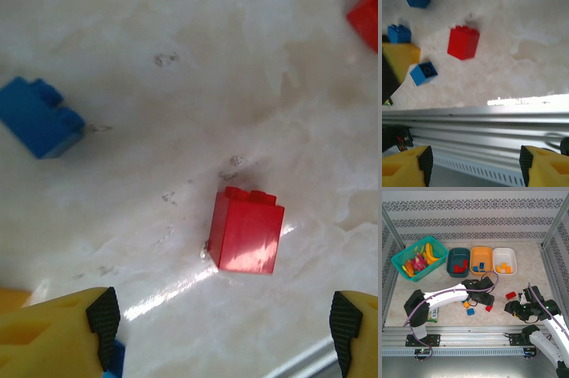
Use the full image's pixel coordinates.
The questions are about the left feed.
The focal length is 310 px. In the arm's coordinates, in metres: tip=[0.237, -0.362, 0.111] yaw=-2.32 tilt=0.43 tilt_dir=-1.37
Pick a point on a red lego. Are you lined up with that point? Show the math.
Red lego: pixel (245, 232)
Spot straight below the gripper: (182, 230)
Offset right in the image ≈ 0.029 m
Offset up in the image ≈ 0.005 m
Image right, in the arm's axes = (cos(yaw), sin(yaw)) = (cos(-2.32), sin(-2.32)) = (-0.681, -0.732)
Image up, in the arm's axes = (-sin(yaw), cos(yaw)) = (0.732, -0.681)
Move = offset right × image right + offset up × image up = 0.029 × (-0.681, -0.732) + 0.005 × (0.732, -0.681) = (-0.016, -0.025) m
Target = tip + move = (0.237, -0.362) + (-0.016, -0.025) = (0.221, -0.387) m
Length of the move = √((-0.016)² + (-0.025)²) = 0.030 m
Lined up (within 0.02 m)? 0.030 ≥ 0.02, so no
